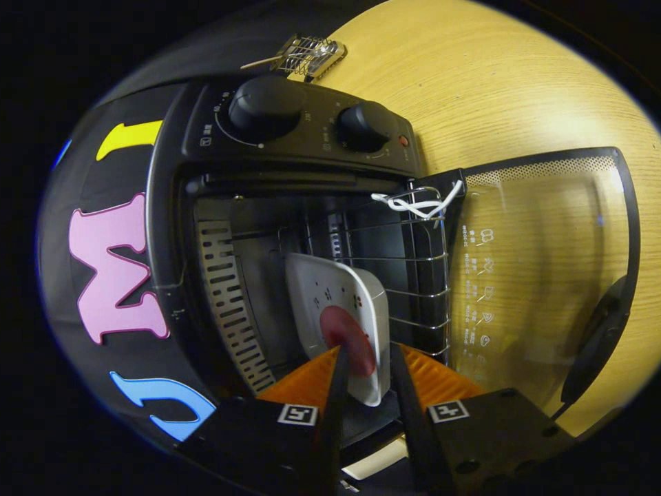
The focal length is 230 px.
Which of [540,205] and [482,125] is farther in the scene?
[482,125]

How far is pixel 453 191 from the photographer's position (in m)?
0.10

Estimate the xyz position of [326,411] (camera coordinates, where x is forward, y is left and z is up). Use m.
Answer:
(0.064, 0.005, -0.070)

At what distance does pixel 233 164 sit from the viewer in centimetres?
8.7

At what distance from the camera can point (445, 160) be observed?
0.535 ft

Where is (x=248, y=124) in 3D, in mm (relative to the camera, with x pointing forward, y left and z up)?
(79, 38, 61)

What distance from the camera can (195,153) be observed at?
0.242 feet

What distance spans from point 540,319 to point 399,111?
25.9 cm

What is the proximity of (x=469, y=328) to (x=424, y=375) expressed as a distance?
106 mm

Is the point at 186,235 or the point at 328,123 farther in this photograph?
the point at 328,123

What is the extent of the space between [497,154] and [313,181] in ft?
0.46

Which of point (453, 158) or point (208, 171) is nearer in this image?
point (208, 171)

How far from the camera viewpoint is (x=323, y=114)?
0.11m

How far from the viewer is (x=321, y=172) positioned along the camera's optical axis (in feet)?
0.38

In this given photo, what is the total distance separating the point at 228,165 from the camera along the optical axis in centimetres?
8.5

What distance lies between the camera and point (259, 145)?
0.09 metres

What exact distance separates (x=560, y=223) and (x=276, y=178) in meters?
0.18

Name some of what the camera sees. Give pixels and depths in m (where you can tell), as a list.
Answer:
- wooden table [509, 89]
- black toaster oven [295, 131]: 0.099 m
- wire rack [419, 275]
- white plate [337, 289]: 0.168 m
- white tie [416, 208]
- small wire holder [306, 55]
